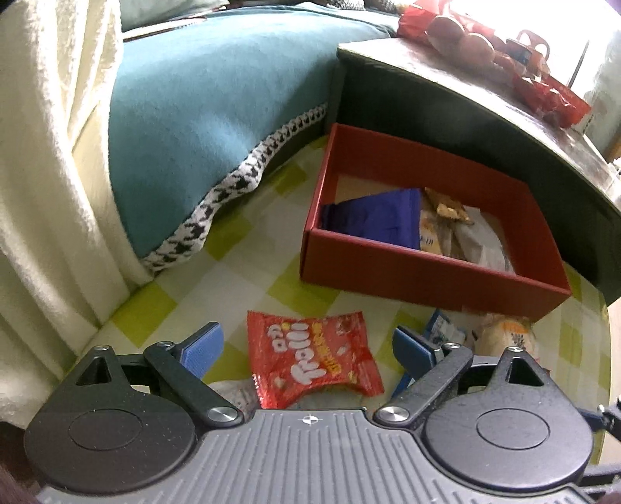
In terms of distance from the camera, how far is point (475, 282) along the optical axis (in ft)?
0.715

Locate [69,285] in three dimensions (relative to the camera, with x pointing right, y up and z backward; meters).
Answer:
(-0.176, -0.018, -0.159)

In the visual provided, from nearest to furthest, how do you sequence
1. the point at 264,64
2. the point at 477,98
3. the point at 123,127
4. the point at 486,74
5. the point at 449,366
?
the point at 449,366 < the point at 123,127 < the point at 264,64 < the point at 477,98 < the point at 486,74

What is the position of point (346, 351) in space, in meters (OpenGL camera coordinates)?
(0.029, -0.069, -0.213)

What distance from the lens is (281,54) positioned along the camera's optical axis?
259 mm

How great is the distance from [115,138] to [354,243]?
189 mm

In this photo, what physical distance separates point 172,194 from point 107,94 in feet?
0.331

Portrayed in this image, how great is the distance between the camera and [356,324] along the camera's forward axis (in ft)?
0.783

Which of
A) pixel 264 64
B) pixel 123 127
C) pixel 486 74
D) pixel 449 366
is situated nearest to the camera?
pixel 449 366

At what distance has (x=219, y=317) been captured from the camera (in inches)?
9.19

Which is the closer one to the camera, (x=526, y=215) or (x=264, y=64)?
(x=264, y=64)

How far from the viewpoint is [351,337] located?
22.5cm

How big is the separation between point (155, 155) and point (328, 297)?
18.4 centimetres

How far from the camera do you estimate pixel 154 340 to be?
212 mm

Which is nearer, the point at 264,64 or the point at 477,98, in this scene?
the point at 264,64

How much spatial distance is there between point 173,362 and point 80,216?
12.8 cm

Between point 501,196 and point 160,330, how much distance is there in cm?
43.9

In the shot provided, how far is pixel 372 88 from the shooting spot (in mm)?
342

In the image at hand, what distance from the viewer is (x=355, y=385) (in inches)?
7.77

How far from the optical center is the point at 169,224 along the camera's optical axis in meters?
0.188

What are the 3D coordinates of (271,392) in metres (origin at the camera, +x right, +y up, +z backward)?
(-0.025, -0.090, -0.184)

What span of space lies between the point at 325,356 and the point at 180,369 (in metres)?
0.141

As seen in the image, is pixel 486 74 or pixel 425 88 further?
pixel 486 74
